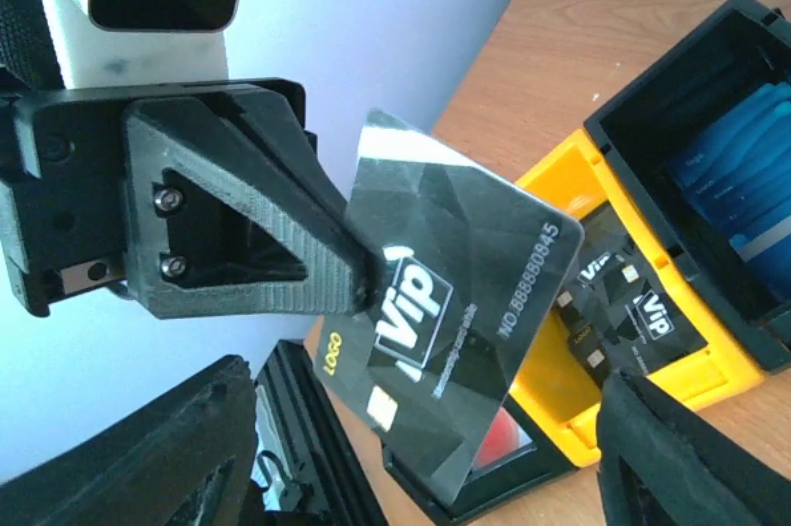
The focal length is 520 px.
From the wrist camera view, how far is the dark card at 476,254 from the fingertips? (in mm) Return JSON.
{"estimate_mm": 26}

